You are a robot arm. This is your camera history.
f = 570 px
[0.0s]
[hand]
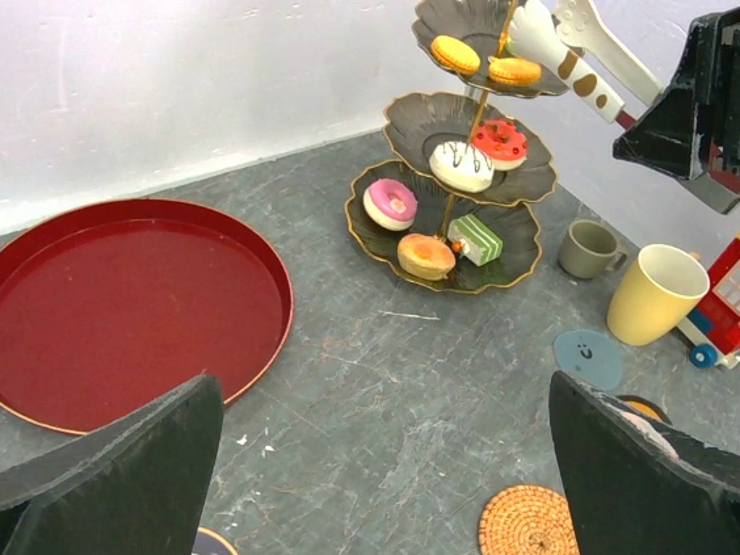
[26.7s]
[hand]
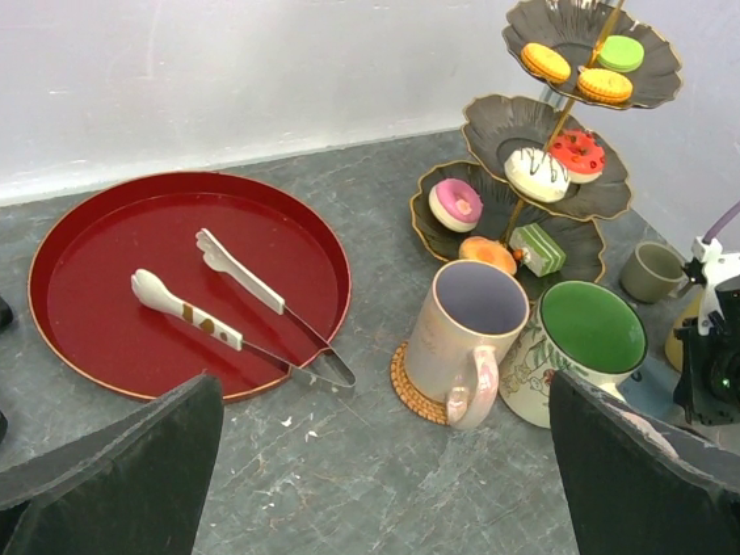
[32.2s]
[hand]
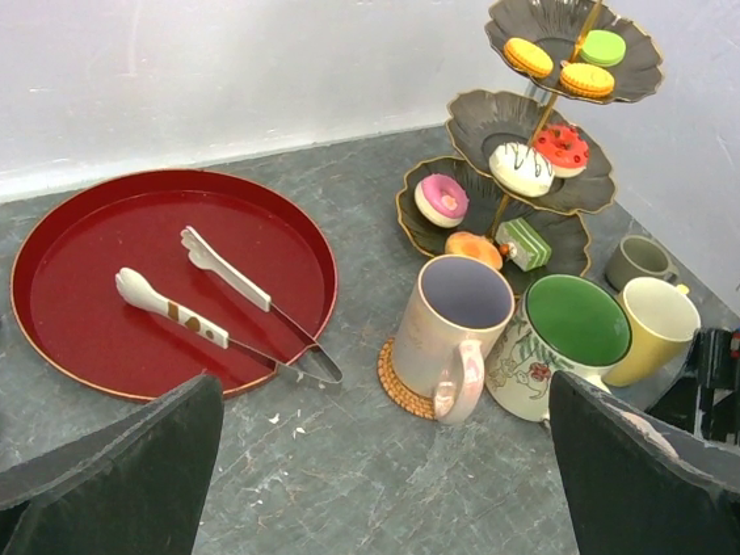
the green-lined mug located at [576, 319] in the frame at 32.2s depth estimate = 20.4 inches.
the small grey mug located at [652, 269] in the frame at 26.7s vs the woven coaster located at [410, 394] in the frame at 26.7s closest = The woven coaster.
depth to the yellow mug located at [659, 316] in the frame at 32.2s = 22.1 inches.
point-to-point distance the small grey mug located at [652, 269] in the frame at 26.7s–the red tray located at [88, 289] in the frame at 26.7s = 25.4 inches.
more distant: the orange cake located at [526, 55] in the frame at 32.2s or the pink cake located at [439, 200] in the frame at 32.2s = The pink cake.
